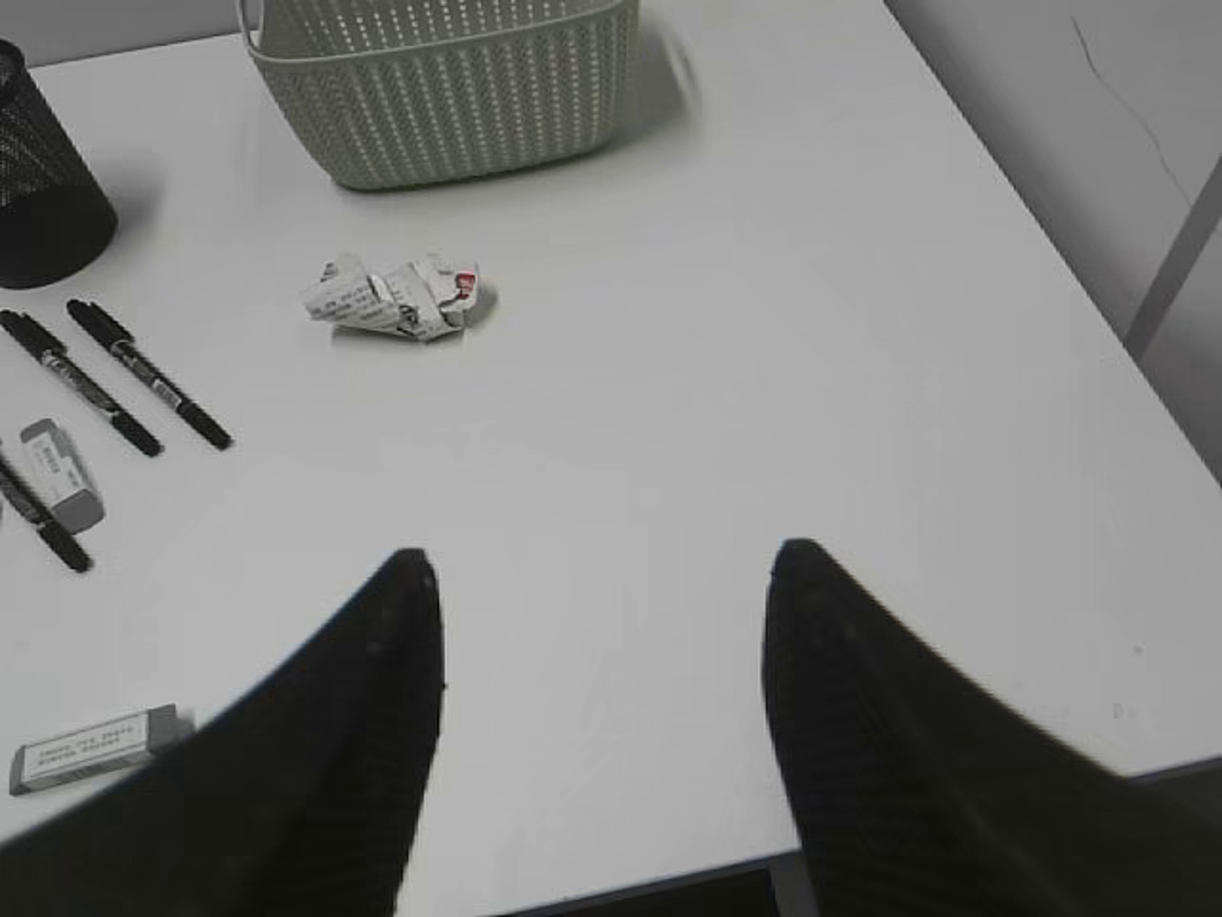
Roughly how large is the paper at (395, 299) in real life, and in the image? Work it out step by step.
Physical span ≈ 7.7 cm
Edge pixels: (304, 298), (476, 301)
Span in the image = √((476 − 304)² + (301 − 298)²) = 172 px
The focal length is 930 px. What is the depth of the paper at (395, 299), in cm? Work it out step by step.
Depth = focal length × physical span ÷ span in the image = 930 × 7.7 ÷ 172 = 41.6 cm
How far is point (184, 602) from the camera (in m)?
0.370
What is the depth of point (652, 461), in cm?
39.1
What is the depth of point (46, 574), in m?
0.383
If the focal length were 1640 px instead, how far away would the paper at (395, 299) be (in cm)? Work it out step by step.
Depth = focal length × physical span ÷ span in the image = 1640 × 7.7 ÷ 172 = 73.4 cm
